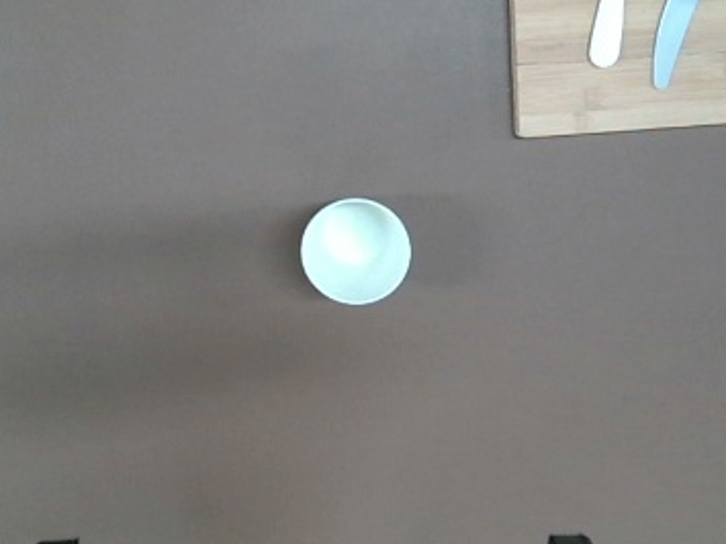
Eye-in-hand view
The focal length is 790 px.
| 3D distance between the spot at (x=579, y=477) and the spot at (x=236, y=365) | 31.3 cm. |
| the spot at (x=33, y=234) z distance from camera | 63.7 cm. |
| the spot at (x=579, y=477) depth estimate | 69.1 cm. |
| direct distance the spot at (x=33, y=234)–the spot at (x=350, y=72) | 28.5 cm. |
| the spot at (x=56, y=332) ↔ the spot at (x=567, y=446) distance | 44.3 cm. |
| the spot at (x=236, y=365) observed depth | 66.4 cm. |
